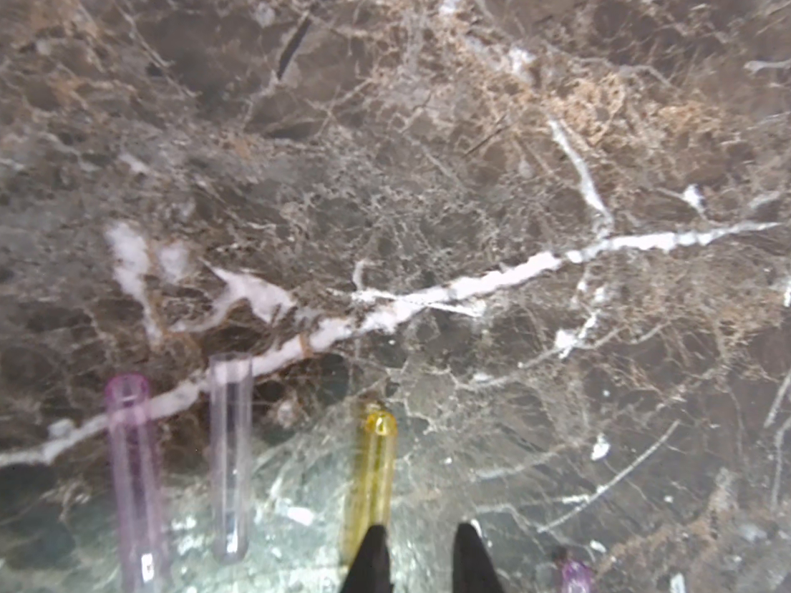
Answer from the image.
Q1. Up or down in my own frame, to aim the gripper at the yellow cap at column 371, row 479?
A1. down

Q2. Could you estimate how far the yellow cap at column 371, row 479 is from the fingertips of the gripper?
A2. 4.3 cm

